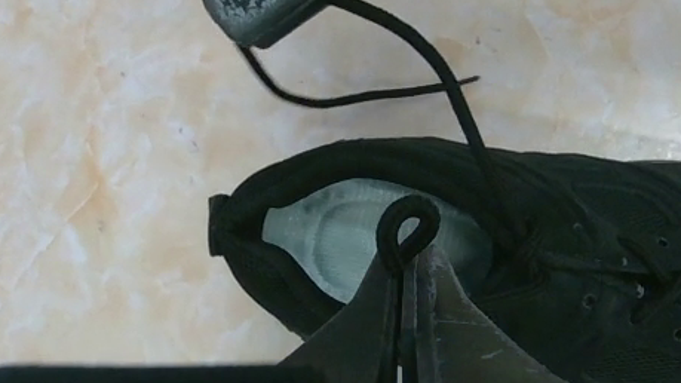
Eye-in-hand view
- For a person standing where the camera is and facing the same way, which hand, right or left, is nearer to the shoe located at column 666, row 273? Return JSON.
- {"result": "right"}
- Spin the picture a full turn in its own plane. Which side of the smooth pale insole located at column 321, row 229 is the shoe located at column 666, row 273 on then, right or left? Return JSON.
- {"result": "right"}
